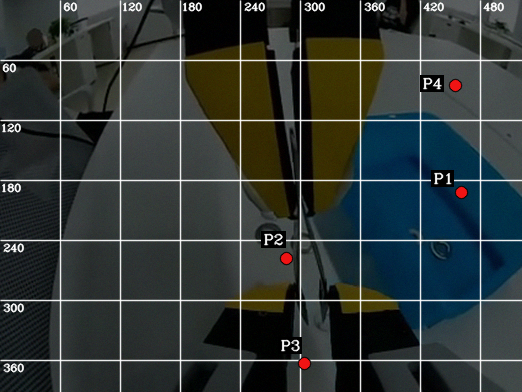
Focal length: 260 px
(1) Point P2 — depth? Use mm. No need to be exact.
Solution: 176 millimetres
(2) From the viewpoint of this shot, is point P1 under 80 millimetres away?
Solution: no
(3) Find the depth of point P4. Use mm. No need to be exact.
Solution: 386 millimetres
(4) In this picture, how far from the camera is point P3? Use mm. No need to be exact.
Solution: 126 millimetres
